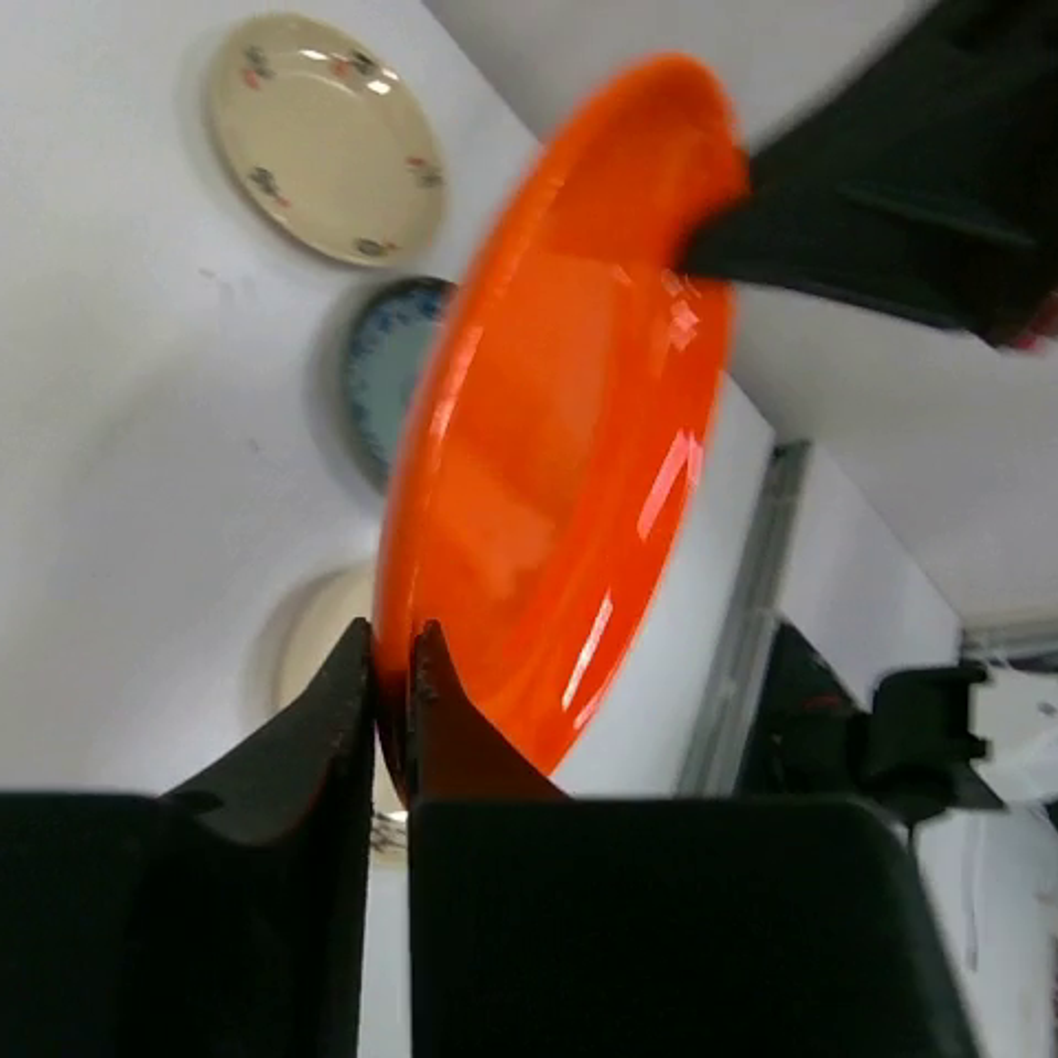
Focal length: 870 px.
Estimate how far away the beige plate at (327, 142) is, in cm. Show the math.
Physical size ≈ 15.0 cm
Edges: (229, 40), (428, 240)
Size in the image = √((428 - 229)² + (240 - 40)²) = 282 px
Distance from the camera = focal length × physical size / size in the image = 870 × 15.0 / 282 = 46.3 cm
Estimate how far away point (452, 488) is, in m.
0.17
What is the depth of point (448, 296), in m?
0.51
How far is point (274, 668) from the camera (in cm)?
40.0
